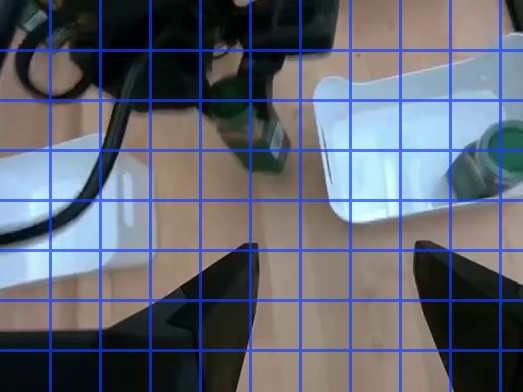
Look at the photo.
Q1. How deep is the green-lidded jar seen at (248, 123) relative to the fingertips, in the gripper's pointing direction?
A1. 188 millimetres

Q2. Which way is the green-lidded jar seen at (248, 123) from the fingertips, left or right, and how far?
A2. left: 55 millimetres

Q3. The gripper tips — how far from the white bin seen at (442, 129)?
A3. 306 millimetres

